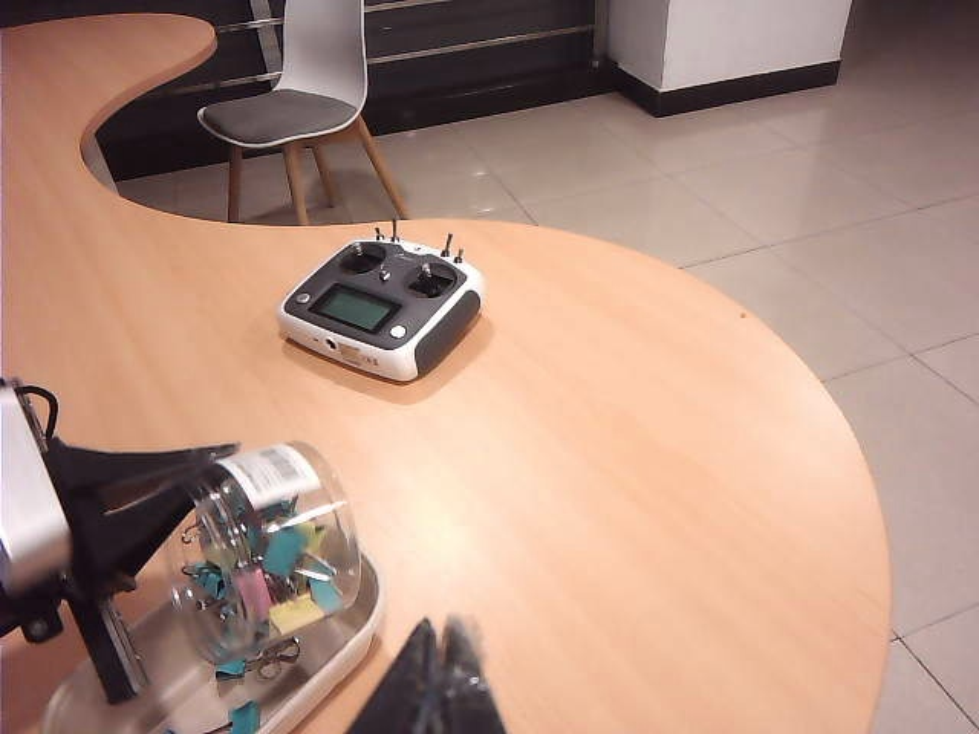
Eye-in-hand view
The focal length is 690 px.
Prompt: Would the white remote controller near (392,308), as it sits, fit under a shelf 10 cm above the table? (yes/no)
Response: Yes.

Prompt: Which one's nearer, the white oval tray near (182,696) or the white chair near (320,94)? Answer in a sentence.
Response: For the white oval tray near (182,696) versus the white chair near (320,94), closer to the camera is the white oval tray.

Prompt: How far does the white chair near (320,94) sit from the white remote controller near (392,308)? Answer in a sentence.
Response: Between the white remote controller near (392,308) and the white chair near (320,94), the distance is 185.3 cm.

